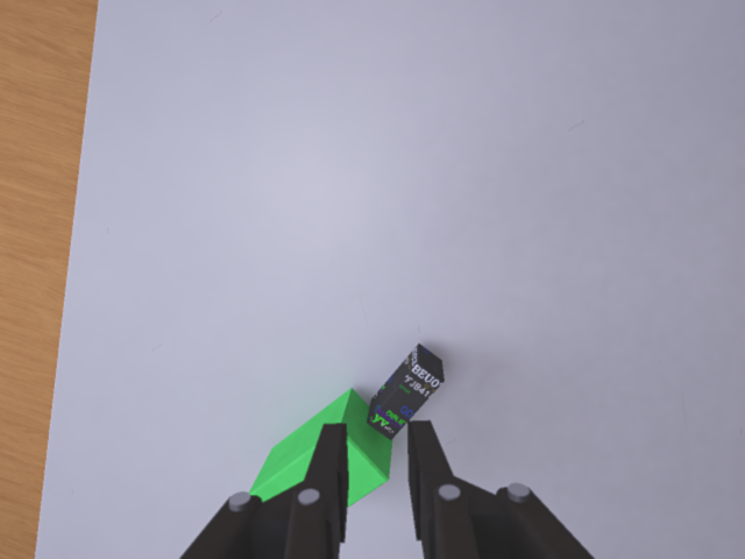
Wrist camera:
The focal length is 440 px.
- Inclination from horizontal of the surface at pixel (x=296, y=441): 90°
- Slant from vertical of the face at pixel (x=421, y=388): 90°
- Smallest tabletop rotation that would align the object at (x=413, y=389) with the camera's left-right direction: 53°
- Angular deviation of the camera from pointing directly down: 15°
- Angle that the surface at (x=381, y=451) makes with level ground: 90°
